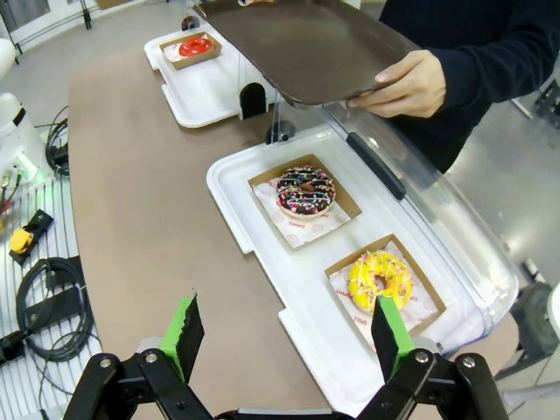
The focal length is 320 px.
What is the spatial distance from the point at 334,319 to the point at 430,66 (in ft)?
1.159

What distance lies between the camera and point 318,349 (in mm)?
394

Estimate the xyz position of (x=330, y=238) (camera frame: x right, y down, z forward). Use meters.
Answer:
(0.077, 0.033, 0.484)

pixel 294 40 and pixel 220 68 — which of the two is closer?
pixel 294 40

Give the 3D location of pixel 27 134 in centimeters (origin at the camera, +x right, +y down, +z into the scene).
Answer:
(-68.5, -22.4, 63.9)

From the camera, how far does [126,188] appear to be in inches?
20.90

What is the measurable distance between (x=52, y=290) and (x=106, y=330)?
0.923 feet

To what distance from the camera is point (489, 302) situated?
0.249 meters

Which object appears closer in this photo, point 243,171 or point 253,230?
point 253,230

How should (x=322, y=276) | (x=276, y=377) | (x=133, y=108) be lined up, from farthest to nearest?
(x=133, y=108), (x=322, y=276), (x=276, y=377)

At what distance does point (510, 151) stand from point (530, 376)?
5.325 ft

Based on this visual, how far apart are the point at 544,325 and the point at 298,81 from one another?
1274 millimetres

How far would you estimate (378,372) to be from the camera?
14.95 inches

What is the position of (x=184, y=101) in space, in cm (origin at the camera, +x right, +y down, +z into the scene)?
(-21.4, -25.6, 65.1)

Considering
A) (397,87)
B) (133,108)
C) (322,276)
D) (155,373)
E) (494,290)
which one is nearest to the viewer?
(155,373)

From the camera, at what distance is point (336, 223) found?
49.6 centimetres

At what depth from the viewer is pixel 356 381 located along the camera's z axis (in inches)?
14.71

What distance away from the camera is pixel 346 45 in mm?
410

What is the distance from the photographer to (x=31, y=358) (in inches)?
18.44

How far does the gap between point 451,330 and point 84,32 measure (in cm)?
403.3

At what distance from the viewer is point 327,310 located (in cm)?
42.4

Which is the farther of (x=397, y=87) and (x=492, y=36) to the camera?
(x=492, y=36)

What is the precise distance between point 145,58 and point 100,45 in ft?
8.150
